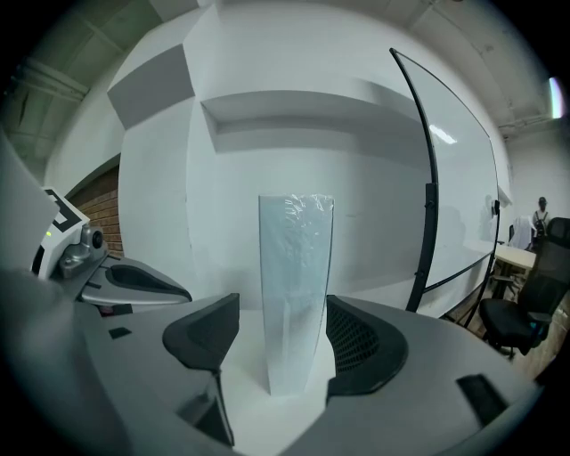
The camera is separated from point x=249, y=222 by 20.9 in.
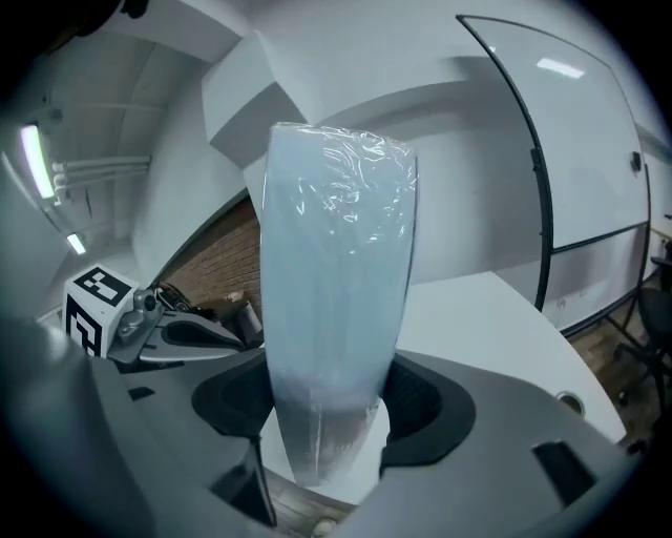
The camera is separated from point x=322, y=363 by 2.4 in.
